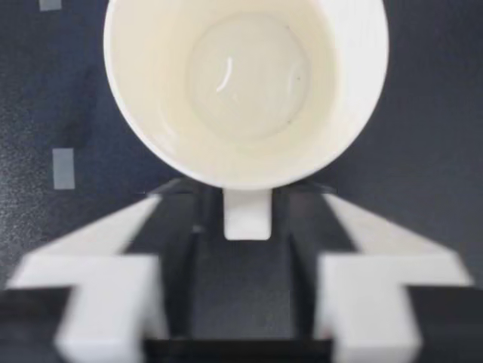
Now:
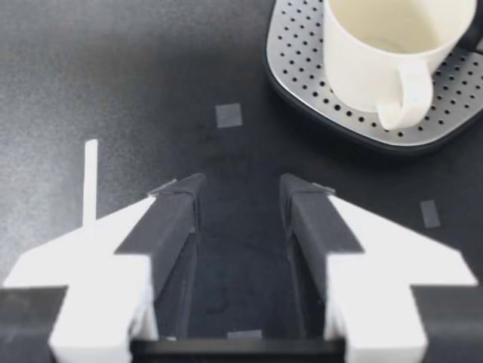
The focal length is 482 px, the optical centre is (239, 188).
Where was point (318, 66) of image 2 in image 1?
out of view
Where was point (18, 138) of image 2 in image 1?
out of view
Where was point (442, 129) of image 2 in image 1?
out of view
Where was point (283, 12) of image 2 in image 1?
out of view
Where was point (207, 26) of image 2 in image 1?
out of view
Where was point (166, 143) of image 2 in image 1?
out of view
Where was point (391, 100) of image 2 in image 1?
out of view
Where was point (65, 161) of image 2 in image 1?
out of view
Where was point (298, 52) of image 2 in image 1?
out of view
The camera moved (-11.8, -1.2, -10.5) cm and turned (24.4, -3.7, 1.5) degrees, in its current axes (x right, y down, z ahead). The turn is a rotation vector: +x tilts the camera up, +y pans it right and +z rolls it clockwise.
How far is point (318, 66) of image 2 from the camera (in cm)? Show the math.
Same point in image 1: out of view, so can't triangulate
Depth by eye ≈ 34.4 cm
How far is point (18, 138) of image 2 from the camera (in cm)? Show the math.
Same point in image 1: out of view, so can't triangulate
Depth by eye ≈ 37.6 cm
